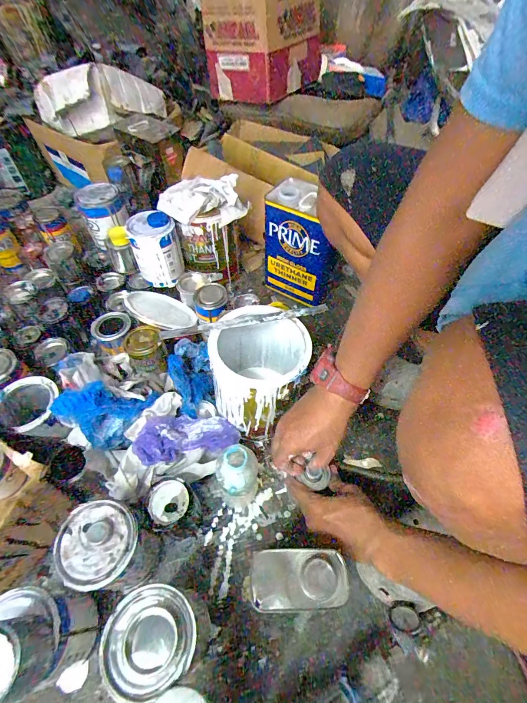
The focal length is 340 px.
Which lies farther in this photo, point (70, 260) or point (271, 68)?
point (271, 68)

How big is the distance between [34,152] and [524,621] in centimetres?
148.4

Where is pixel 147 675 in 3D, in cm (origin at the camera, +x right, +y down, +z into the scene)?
(-12.4, 34.5, 35.9)

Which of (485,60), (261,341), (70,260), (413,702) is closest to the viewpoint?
(485,60)

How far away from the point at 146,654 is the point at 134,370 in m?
0.42

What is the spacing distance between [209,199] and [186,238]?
0.10m

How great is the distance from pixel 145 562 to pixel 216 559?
0.364ft

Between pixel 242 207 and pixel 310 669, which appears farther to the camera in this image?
pixel 242 207

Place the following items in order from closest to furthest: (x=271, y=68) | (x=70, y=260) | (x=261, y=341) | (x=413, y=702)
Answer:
(x=413, y=702) < (x=261, y=341) < (x=70, y=260) < (x=271, y=68)

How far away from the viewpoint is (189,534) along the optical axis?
0.56m

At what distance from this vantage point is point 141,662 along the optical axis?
14.73 inches

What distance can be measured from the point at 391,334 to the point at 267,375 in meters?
0.41

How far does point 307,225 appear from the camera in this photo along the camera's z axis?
0.69m

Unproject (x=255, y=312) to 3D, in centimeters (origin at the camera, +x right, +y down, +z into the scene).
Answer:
(-1.4, -6.6, 57.2)

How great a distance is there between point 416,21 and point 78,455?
1.41 m

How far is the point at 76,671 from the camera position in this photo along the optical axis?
18.08 inches

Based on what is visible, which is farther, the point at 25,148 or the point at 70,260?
the point at 25,148

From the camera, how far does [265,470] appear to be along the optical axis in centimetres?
61.9

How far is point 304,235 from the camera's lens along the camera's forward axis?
2.341 ft

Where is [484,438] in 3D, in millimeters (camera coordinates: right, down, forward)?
(107, 42, 163)

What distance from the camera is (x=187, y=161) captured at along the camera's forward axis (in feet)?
3.08

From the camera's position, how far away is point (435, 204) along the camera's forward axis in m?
0.29

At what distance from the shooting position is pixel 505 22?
0.677 ft
